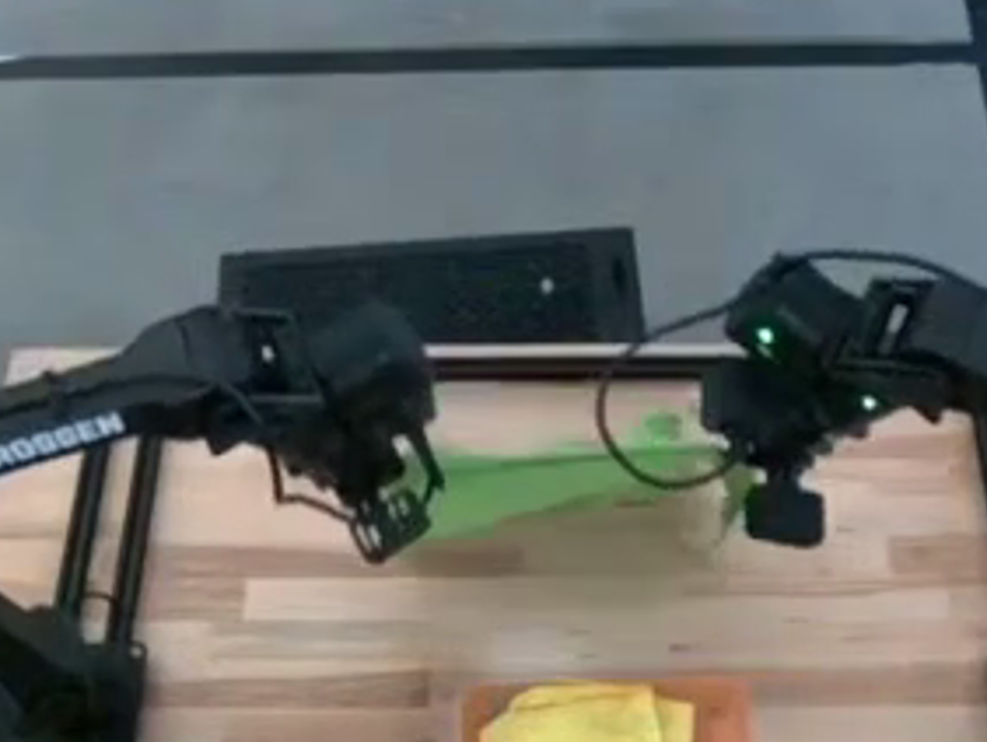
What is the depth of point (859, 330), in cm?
71.5
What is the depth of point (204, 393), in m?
0.668
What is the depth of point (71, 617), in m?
0.937
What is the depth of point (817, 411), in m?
0.780
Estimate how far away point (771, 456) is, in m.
0.836
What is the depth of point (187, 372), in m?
0.666
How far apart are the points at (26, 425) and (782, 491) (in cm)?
50.4
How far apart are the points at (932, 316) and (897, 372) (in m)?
0.040
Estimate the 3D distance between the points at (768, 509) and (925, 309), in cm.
18.7
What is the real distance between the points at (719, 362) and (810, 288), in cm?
10.9
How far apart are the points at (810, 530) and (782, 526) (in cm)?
2.4
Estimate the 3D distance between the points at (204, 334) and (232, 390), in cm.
3.9
